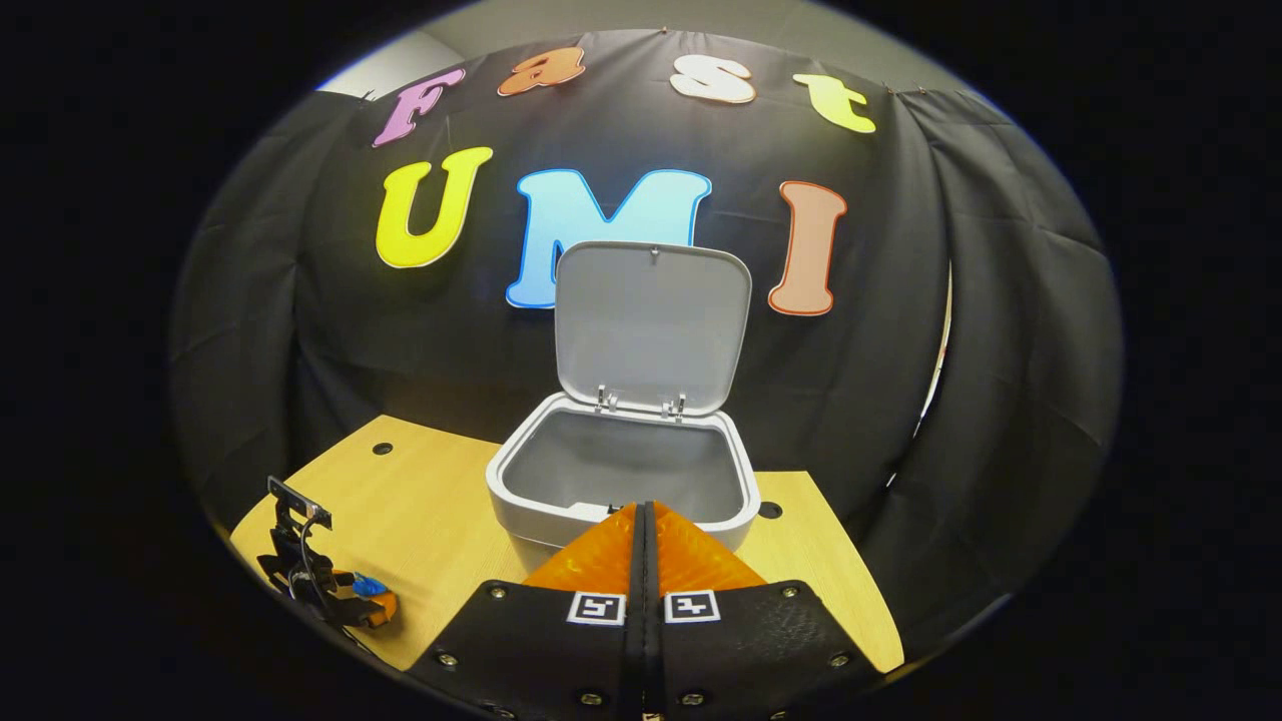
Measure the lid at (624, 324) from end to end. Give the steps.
Real span ≈ 19.1 cm
Opposite edges: (555, 319), (743, 335)
Apparent span = √((743 − 555)² + (335 − 319)²) = 189 px
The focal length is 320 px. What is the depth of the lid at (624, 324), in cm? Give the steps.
Depth = focal length × real span / apparent span = 320 × 19.1 / 189 = 32.3 cm
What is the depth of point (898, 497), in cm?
48.9
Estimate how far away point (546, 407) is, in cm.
32.4
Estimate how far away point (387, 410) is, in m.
0.625
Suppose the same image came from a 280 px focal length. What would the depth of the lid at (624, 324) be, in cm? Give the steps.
Depth = focal length × real span / apparent span = 280 × 19.1 / 189 = 28.3 cm
